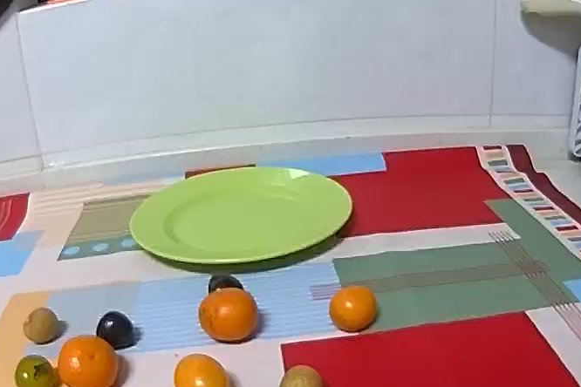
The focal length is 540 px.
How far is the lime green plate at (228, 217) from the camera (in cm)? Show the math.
True size ≈ 21.4 cm
Edges: (130, 228), (351, 203)
Apparent size = √((351 − 130)² + (228 − 203)²) = 222 px
Distance = focal length × true size ÷ apparent size = 540 × 21.4 ÷ 222 = 52.1 cm
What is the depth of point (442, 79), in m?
0.624
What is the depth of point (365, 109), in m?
0.634
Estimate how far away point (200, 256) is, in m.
0.443
